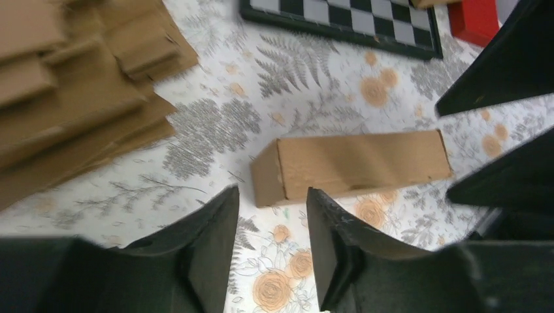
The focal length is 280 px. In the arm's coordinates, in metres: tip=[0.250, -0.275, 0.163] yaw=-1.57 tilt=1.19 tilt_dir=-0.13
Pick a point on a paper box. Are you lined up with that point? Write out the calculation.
Paper box: at (353, 166)
Spot straight below the gripper: (230, 219)
Gap right in the image ≈ 0.089 m
Gap up in the image ≈ 0.040 m
Image right, in the arm's axes = (cos(yaw), sin(yaw)) = (cos(-1.57), sin(-1.57)) = (0.001, -1.000)
Image up, in the arm's axes = (-sin(yaw), cos(yaw)) = (1.000, 0.001)
Move = gap right × image right + gap up × image up = 0.089 × (0.001, -1.000) + 0.040 × (1.000, 0.001) = (0.040, -0.089) m
Target = tip + move = (0.250, -0.275) + (0.040, -0.089) = (0.290, -0.364) m
Length of the move = √(0.040² + (-0.089)²) = 0.098 m
Lined up (within 0.02 m)? 0.098 ≥ 0.02, so no
